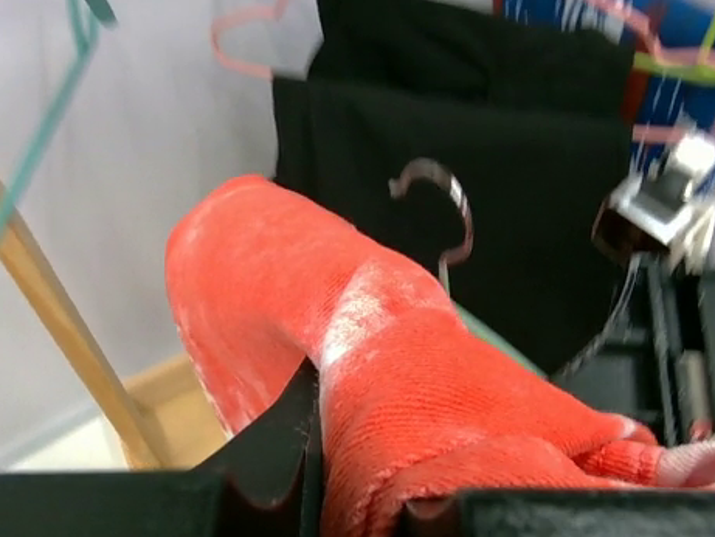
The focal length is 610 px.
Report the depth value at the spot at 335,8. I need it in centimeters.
45.7 cm

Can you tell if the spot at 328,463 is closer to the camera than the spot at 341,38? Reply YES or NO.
YES

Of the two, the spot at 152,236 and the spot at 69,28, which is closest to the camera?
the spot at 69,28

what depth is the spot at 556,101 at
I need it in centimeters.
41.2 cm

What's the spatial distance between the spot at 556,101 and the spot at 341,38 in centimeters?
16.3 cm

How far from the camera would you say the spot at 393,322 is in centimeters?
10.5 cm

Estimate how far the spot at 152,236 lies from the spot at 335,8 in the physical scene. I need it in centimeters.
31.1 cm

